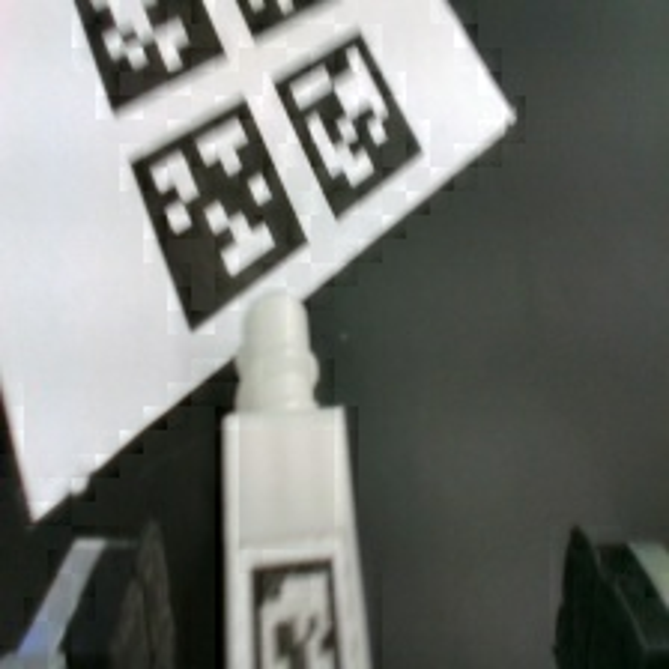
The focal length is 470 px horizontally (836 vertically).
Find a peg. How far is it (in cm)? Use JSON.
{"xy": [276, 353], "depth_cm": 13.0}
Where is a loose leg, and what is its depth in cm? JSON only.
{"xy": [291, 509], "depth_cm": 11.2}
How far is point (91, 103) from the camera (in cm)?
17.8
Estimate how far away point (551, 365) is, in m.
0.179
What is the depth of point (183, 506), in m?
0.138
